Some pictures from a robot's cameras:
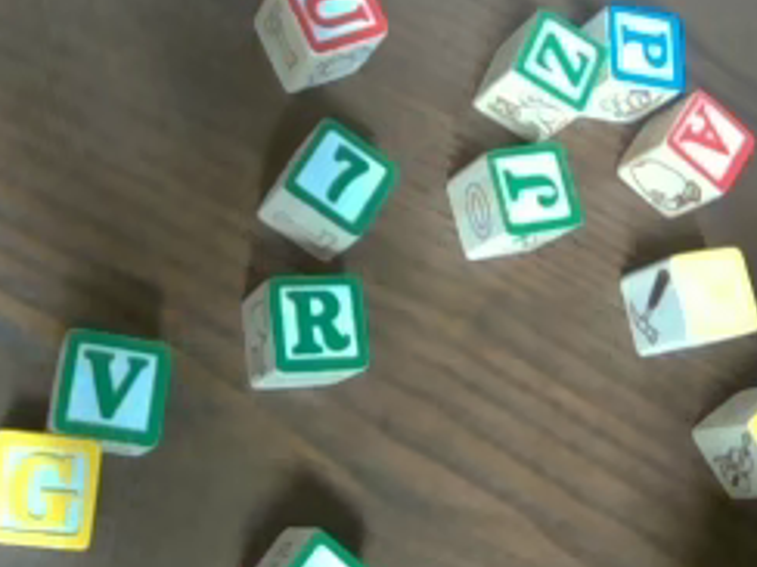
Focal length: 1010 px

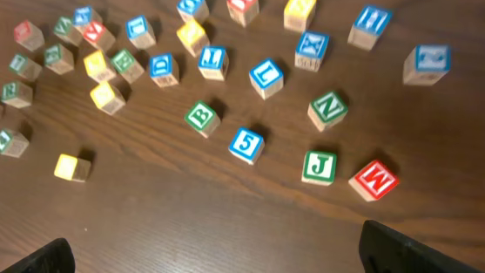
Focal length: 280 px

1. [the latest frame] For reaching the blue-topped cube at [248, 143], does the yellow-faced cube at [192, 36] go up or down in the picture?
down
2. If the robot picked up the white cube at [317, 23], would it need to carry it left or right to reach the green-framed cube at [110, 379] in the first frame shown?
left
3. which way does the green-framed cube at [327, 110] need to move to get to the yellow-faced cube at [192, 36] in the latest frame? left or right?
left
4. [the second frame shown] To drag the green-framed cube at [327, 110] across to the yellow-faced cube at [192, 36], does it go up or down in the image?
up
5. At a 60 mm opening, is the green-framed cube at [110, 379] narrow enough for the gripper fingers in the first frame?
yes
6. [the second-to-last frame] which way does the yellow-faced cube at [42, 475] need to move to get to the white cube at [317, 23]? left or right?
right
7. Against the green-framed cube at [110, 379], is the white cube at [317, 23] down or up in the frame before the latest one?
up
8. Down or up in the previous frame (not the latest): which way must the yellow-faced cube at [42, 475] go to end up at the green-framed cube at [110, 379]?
up
